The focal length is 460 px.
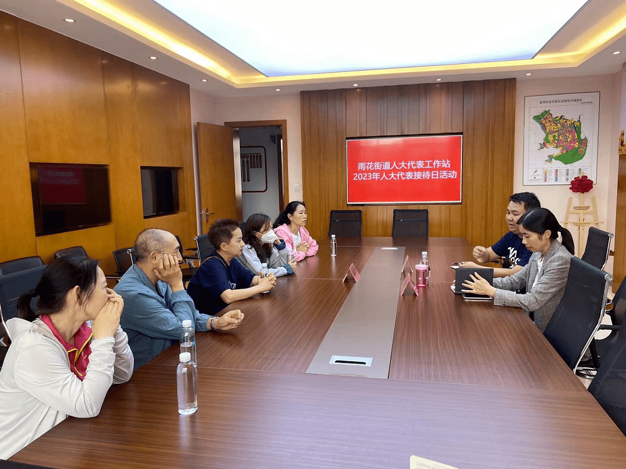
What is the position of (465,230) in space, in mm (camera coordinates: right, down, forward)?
(2146, -53, 6457)

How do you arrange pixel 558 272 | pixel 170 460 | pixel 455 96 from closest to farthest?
pixel 170 460, pixel 558 272, pixel 455 96

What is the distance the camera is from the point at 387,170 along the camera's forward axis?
21.8ft

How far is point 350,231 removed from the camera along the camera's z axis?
5930mm

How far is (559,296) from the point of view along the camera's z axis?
95.2 inches

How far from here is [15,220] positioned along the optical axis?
3.45 metres

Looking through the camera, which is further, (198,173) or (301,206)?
(198,173)

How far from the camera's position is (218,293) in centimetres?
260

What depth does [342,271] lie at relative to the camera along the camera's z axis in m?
3.52

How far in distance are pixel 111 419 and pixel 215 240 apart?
4.97 feet

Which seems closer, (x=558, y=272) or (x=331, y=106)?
(x=558, y=272)

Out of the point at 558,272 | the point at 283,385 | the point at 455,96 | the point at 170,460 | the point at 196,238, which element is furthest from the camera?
the point at 455,96

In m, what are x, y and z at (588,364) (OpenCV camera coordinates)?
(1.46, 0.69, 2.43)

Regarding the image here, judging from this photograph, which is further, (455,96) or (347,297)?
(455,96)

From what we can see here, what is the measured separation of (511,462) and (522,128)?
237 inches

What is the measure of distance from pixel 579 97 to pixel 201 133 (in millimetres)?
5020

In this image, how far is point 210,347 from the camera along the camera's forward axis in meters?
1.90

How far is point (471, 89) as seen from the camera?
616 centimetres

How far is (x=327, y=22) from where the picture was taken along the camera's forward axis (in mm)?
4266

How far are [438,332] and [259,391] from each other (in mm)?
905

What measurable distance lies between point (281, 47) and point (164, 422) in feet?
14.7

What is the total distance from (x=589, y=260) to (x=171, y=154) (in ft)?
15.0

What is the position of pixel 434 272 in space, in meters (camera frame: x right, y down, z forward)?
(0.89, 0.28, 3.34)
